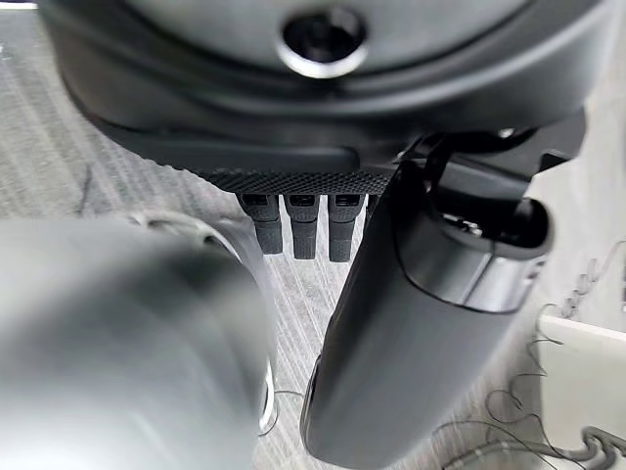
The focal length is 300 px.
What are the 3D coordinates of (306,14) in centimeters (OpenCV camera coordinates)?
(-0.3, -3.2, 4.0)

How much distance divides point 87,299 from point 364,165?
7.00 inches

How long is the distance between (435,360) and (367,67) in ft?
0.199

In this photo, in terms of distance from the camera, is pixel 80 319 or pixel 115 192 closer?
pixel 80 319

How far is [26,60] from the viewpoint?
43.6 cm

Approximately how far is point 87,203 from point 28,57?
0.750 ft

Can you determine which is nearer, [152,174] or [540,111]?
[540,111]

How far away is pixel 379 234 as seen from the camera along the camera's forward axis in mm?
66

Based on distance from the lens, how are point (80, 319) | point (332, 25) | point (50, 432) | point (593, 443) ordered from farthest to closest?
point (593, 443), point (80, 319), point (50, 432), point (332, 25)

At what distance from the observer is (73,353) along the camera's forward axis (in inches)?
5.45

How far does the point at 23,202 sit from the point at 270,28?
0.630 metres

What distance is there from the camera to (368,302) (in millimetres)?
71

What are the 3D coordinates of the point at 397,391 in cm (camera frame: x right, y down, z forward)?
(1.8, 3.7, 7.6)

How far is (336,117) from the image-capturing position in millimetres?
52

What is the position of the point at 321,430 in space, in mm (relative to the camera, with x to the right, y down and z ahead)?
(-2, 63, 102)

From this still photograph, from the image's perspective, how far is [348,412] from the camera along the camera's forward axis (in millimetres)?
89

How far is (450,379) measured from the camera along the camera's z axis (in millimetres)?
70

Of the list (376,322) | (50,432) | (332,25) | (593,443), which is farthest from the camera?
(593,443)

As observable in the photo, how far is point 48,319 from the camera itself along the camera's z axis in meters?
0.145

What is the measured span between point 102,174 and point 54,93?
134 mm

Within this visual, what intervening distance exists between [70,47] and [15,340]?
0.485 feet

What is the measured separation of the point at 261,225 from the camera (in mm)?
158

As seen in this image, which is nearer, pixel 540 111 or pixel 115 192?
pixel 540 111
